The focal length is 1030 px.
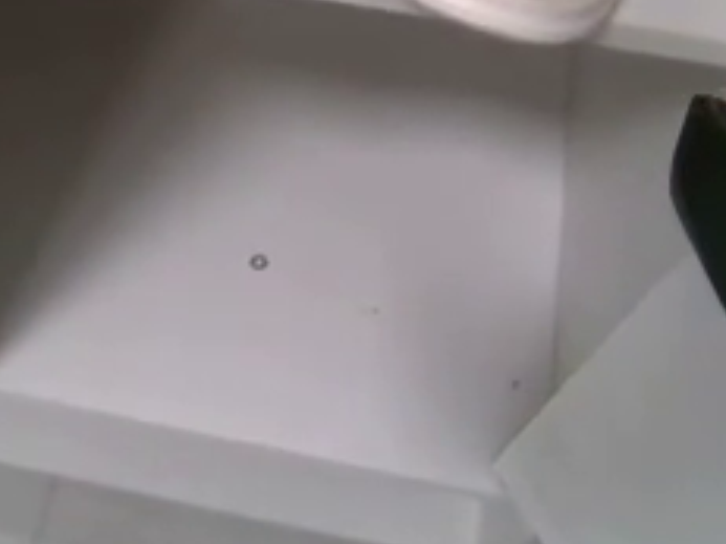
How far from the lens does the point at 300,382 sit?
19.36 inches

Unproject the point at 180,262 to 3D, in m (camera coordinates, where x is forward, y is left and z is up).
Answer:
(0.507, 0.091, 0.005)

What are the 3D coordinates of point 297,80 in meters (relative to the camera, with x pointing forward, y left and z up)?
(0.549, 0.036, 0.104)

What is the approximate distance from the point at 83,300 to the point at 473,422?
0.635 ft

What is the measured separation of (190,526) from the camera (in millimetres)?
597

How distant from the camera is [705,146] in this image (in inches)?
5.02

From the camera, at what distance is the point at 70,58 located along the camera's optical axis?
544 mm

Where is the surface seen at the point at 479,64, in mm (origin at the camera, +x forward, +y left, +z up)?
(559, -62, 113)

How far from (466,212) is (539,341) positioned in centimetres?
7.3

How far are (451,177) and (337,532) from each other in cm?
21.4

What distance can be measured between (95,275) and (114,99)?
10.2 cm

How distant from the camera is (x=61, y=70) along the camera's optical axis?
54.1cm

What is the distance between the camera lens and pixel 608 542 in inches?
16.64

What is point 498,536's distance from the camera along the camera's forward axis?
1.977 ft

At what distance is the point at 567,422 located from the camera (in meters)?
0.419

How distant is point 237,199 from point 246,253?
0.030 m

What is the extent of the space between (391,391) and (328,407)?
31 mm

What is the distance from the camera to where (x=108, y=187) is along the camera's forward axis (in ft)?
1.700
